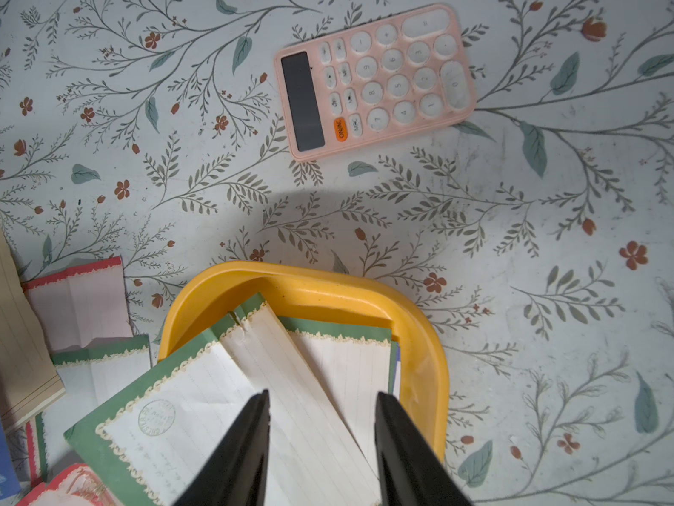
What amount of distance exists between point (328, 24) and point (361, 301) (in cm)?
21.2

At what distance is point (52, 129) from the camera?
26.3cm

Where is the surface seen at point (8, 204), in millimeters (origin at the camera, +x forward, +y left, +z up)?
(266, 320, 44)

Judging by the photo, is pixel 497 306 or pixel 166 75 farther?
pixel 166 75

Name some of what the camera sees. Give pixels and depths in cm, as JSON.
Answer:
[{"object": "pink calculator", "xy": [372, 80], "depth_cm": 21.5}]

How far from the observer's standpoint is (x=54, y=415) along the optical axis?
0.243 metres

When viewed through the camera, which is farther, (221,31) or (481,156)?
(221,31)

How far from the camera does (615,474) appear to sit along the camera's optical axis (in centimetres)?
19.5

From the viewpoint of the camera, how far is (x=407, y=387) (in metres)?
0.201

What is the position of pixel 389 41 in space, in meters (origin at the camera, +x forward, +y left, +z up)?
(0.214, -0.040, 0.148)

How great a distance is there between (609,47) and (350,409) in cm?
30.2

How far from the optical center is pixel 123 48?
25.8 centimetres

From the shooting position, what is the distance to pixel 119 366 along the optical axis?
0.776 ft

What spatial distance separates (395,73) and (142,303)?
10.68 inches

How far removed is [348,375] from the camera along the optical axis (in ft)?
0.680

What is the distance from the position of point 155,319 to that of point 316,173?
0.179 m

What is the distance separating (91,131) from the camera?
0.258 metres
